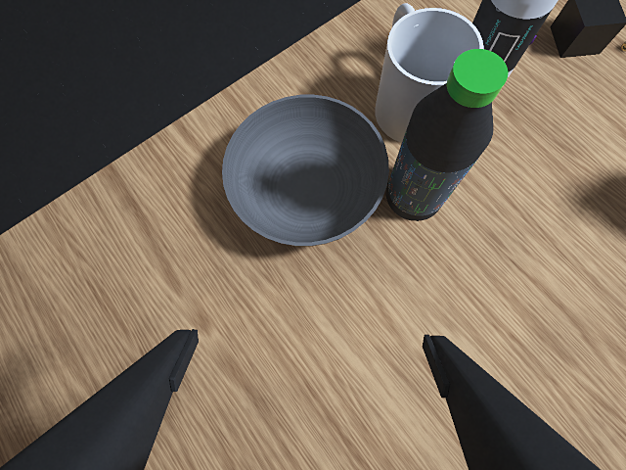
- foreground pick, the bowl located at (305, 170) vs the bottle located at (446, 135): bottle
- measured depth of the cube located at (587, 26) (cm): 38.6
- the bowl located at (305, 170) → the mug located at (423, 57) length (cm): 16.1
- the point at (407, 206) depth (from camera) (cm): 35.1
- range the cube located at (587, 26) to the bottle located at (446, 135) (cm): 27.1
